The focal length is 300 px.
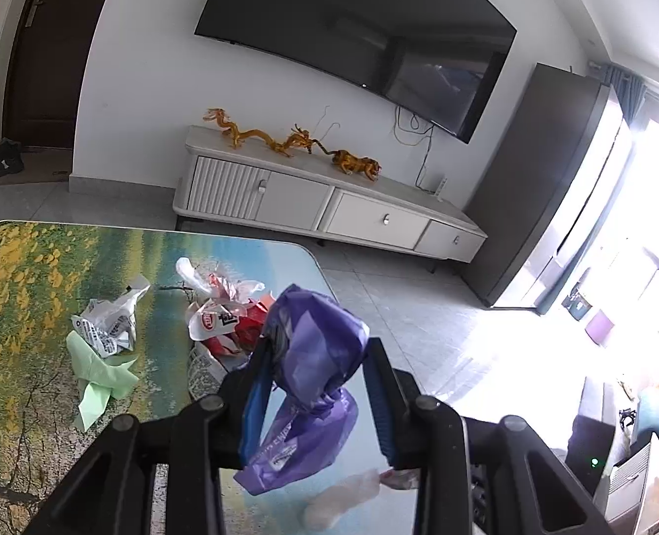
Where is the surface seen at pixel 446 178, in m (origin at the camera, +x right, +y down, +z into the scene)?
(0.730, -0.551, 1.731)

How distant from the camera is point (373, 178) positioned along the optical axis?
1.45 metres

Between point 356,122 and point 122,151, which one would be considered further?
point 356,122

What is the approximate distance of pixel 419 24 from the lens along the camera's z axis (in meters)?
1.06

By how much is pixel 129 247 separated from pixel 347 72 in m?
1.22

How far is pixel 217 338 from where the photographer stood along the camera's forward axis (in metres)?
0.28

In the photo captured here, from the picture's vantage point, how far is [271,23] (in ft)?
2.98

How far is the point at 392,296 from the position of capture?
1.46 metres

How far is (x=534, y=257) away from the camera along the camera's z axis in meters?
1.64

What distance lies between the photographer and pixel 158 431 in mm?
65

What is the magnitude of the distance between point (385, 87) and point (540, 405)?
1807 mm

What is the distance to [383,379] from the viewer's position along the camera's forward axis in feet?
0.30

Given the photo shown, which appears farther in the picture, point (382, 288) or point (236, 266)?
point (382, 288)

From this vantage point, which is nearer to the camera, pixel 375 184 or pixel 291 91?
pixel 291 91

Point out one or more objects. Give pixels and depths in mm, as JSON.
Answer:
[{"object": "pale crumpled bag", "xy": [343, 500], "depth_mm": 205}, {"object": "crumpled purple plastic bag", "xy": [315, 368], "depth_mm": 102}, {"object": "white TV cabinet", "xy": [324, 209], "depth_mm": 1312}, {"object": "large TV", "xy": [352, 27], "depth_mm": 1014}, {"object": "green paper", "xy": [100, 377], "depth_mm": 182}, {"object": "white printed wrapper", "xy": [106, 324], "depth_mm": 228}]

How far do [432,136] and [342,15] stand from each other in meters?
0.88

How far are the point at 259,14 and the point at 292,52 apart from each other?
0.23 m

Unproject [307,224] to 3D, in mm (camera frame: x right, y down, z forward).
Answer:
(-98, -192, 1336)
